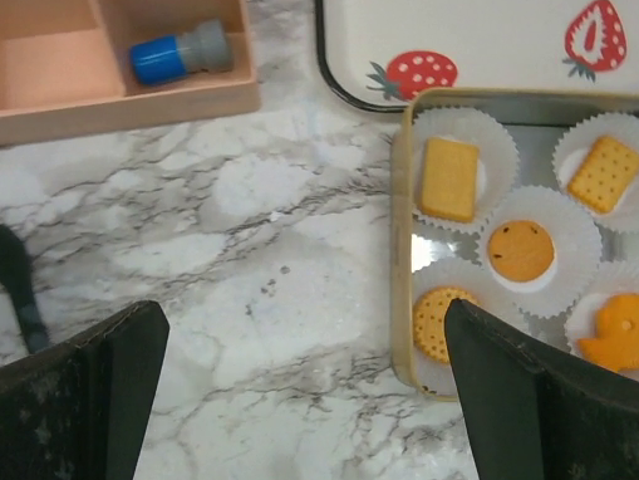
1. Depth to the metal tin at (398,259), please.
30.2 cm
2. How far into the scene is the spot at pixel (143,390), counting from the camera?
13.2 cm
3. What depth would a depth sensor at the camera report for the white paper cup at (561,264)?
32.6 cm
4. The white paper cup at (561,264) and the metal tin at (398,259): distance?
11.6 cm
